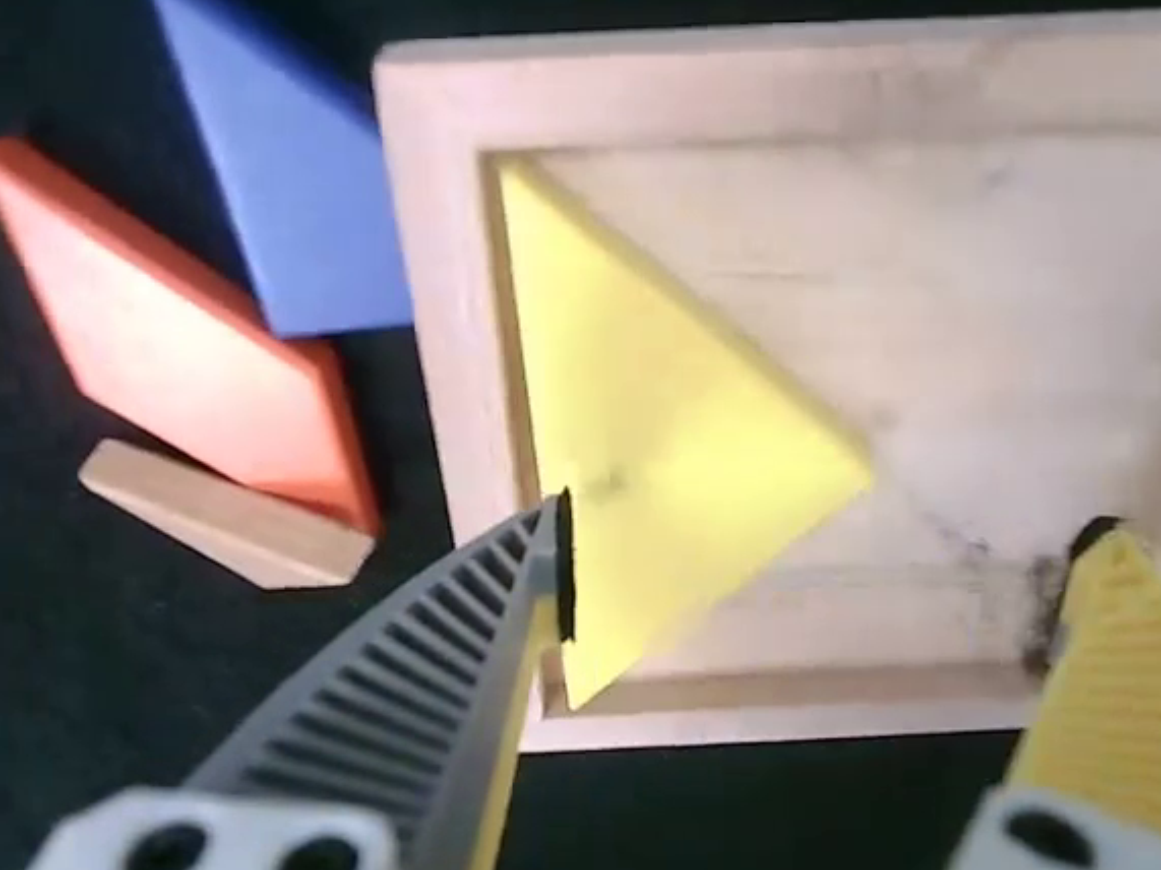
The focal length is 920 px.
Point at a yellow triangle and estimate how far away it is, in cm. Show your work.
Position in the image: (661, 460)
Endpoints: (530, 434), (801, 390)
Size in the image = √((801 − 530)² + (434 − 390)²) = 275 px
Physical size ≈ 3.9 cm
Distance from the camera = focal length × physical size / size in the image = 920 × 3.9 / 275 = 13.0 cm
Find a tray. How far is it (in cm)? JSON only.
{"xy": [430, 316], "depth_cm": 12.1}
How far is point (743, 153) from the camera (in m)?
0.115
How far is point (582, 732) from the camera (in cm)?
16.5
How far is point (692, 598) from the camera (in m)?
0.145
